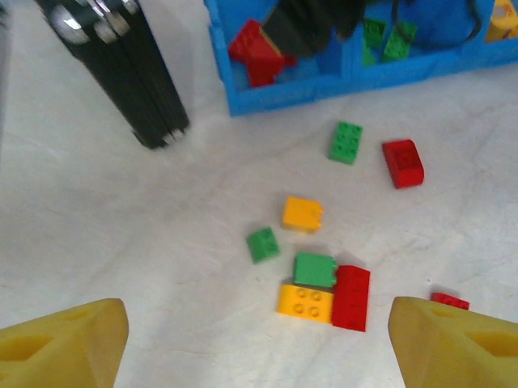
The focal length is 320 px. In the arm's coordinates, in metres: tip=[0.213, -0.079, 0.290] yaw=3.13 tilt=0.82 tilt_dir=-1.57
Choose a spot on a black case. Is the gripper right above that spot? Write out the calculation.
Black case: at (107, 34)
Spot straight below the gripper: (259, 315)
Offset right in the picture ≈ -0.113 m
Offset up in the picture ≈ 0.203 m
Picture right, in the arm's axes = (cos(yaw), sin(yaw)) = (cos(3.13), sin(3.13)) = (-1.000, 0.012)
Picture up, in the arm's axes = (-sin(yaw), cos(yaw)) = (-0.012, -1.000)
Move = offset right × picture right + offset up × picture up = -0.113 × (-1.000, 0.012) + 0.203 × (-0.012, -1.000) = (0.111, -0.204) m
Goal = tip + move = (0.213, -0.079) + (0.111, -0.204) = (0.324, -0.283) m
Distance to move = √(0.111² + (-0.204)²) = 0.232 m
Lined up (within 0.02 m)? 0.232 ≥ 0.02, so no
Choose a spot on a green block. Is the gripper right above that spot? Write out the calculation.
Green block: at (313, 270)
Spot straight below the gripper: (259, 315)
Offset right in the picture ≈ 0.058 m
Offset up in the picture ≈ 0.044 m
Picture right, in the arm's axes = (cos(yaw), sin(yaw)) = (cos(3.13), sin(3.13)) = (-1.000, 0.012)
Picture up, in the arm's axes = (-sin(yaw), cos(yaw)) = (-0.012, -1.000)
Move = offset right × picture right + offset up × picture up = 0.058 × (-1.000, 0.012) + 0.044 × (-0.012, -1.000) = (-0.059, -0.043) m
Goal = tip + move = (0.213, -0.079) + (-0.059, -0.043) = (0.154, -0.122) m
Distance to move = √((-0.059)² + (-0.043)²) = 0.073 m
Lined up (within 0.02 m)? 0.073 ≥ 0.02, so no
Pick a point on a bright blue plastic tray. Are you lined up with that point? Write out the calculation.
Bright blue plastic tray: at (335, 73)
Spot straight below the gripper: (259, 315)
Offset right in the picture ≈ 0.097 m
Offset up in the picture ≈ 0.273 m
Picture right, in the arm's axes = (cos(yaw), sin(yaw)) = (cos(3.13), sin(3.13)) = (-1.000, 0.012)
Picture up, in the arm's axes = (-sin(yaw), cos(yaw)) = (-0.012, -1.000)
Move = offset right × picture right + offset up × picture up = 0.097 × (-1.000, 0.012) + 0.273 × (-0.012, -1.000) = (-0.100, -0.272) m
Goal = tip + move = (0.213, -0.079) + (-0.100, -0.272) = (0.113, -0.351) m
Distance to move = √((-0.100)² + (-0.272)²) = 0.290 m
Lined up (within 0.02 m)? 0.290 ≥ 0.02, so no
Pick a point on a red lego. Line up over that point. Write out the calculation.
Red lego: at (401, 157)
Spot straight below the gripper: (259, 315)
Offset right in the picture ≈ 0.177 m
Offset up in the picture ≈ 0.178 m
Picture right, in the arm's axes = (cos(yaw), sin(yaw)) = (cos(3.13), sin(3.13)) = (-1.000, 0.012)
Picture up, in the arm's axes = (-sin(yaw), cos(yaw)) = (-0.012, -1.000)
Move = offset right × picture right + offset up × picture up = 0.177 × (-1.000, 0.012) + 0.178 × (-0.012, -1.000) = (-0.179, -0.176) m
Goal = tip + move = (0.213, -0.079) + (-0.179, -0.176) = (0.034, -0.255) m
Distance to move = √((-0.179)² + (-0.176)²) = 0.251 m
Lined up before moving (within 0.02 m)? 0.251 ≥ 0.02, so no
